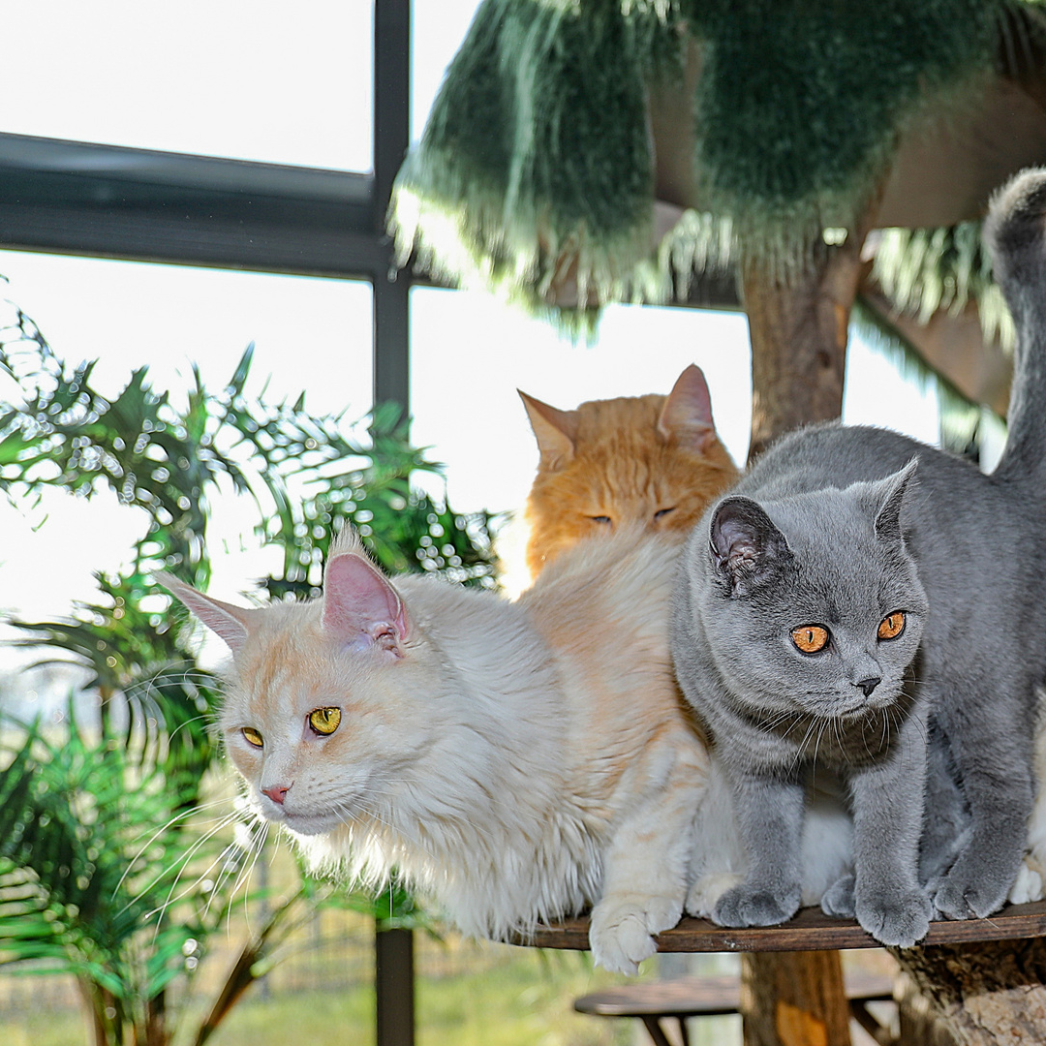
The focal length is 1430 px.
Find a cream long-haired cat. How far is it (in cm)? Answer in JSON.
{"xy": [479, 738], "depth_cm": 85.4}
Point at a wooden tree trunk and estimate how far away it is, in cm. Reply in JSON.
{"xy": [1019, 994], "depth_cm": 102.0}
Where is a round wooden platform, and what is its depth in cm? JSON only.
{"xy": [953, 934], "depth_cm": 84.4}
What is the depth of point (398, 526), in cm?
157.1
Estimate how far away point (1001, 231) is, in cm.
99.3
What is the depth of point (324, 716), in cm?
82.8
